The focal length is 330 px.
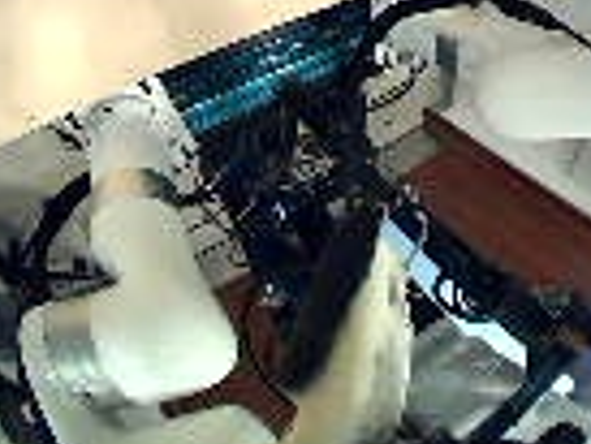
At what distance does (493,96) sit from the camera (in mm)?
282

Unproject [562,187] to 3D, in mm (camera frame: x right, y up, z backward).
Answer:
(1235, 23, -1299)

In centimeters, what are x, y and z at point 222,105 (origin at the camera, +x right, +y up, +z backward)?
(-10.8, 15.5, -45.6)

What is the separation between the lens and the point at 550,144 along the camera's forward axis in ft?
4.10

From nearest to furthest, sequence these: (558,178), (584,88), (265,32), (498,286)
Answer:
(584,88) → (265,32) → (498,286) → (558,178)

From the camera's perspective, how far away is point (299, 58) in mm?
441

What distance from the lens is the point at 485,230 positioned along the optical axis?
1448 mm

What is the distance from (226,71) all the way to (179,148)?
130 millimetres

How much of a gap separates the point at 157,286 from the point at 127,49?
0.761 ft

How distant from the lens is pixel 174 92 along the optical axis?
0.41 m

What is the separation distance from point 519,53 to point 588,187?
4.737ft

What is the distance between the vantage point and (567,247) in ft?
4.07

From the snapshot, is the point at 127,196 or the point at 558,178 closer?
the point at 127,196

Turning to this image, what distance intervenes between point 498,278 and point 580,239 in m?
0.95

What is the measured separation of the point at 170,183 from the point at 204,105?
0.14 m

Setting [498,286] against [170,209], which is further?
[498,286]

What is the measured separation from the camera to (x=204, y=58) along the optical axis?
0.39 meters

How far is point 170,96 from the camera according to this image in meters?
0.41

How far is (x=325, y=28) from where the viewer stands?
41.5 cm

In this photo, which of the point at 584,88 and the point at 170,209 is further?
the point at 170,209

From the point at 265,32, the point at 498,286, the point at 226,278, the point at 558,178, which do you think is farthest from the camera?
the point at 226,278

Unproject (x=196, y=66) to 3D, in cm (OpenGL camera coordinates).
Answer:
(-13.6, 18.5, -39.4)

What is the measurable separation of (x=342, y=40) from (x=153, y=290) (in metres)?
0.41
